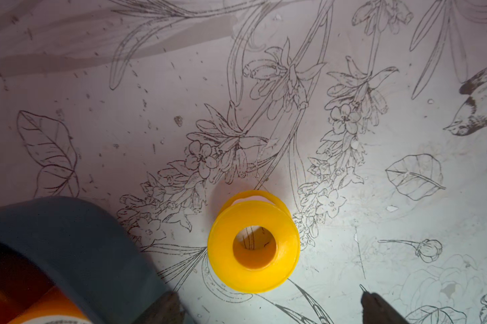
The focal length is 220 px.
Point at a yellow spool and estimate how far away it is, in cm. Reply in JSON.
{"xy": [253, 269], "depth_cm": 14.0}
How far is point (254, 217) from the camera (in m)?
0.135
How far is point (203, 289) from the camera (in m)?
0.168
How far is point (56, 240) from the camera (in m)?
0.098
